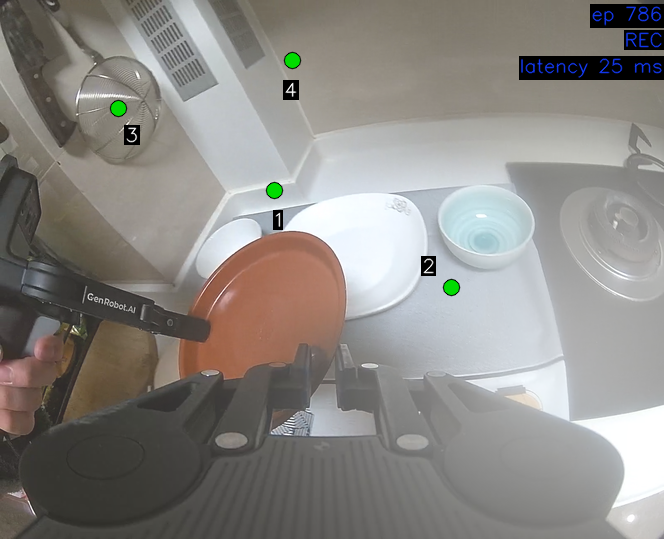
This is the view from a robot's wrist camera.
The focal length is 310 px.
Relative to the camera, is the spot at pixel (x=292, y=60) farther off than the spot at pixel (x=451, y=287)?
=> Yes
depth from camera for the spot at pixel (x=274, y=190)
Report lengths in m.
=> It's 0.538 metres away.
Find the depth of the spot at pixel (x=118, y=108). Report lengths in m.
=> About 0.299 metres.
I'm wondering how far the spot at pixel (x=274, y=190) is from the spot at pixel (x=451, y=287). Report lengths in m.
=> roughly 0.350 metres
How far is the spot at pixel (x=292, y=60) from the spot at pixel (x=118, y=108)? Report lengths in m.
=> Looks like 0.317 metres.
